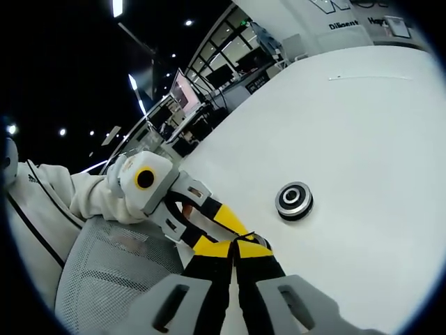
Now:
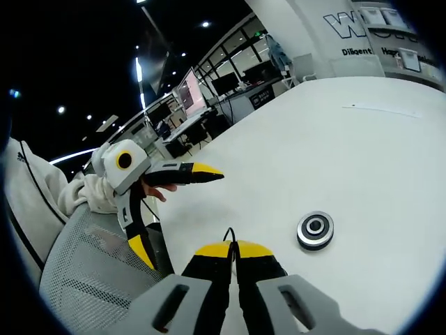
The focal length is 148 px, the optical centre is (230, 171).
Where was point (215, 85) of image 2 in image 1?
[211, 79]
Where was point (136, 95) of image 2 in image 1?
[134, 103]
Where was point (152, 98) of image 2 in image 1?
[150, 103]
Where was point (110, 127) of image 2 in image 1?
[114, 138]
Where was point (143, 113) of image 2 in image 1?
[145, 119]
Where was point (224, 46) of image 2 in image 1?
[212, 40]
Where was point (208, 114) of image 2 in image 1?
[203, 109]
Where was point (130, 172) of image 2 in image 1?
moved
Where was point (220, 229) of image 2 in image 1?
hidden
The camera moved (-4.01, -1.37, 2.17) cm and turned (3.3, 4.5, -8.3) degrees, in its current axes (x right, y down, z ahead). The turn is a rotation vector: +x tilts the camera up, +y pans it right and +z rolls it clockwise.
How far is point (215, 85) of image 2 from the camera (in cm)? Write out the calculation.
Same point in image 1: (211, 79)
Lens distortion: too large to triangulate
Depth ≈ 239.5 cm
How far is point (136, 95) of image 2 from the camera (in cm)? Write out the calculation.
Same point in image 1: (134, 103)
Lens distortion: too large to triangulate
Depth ≈ 385.5 cm
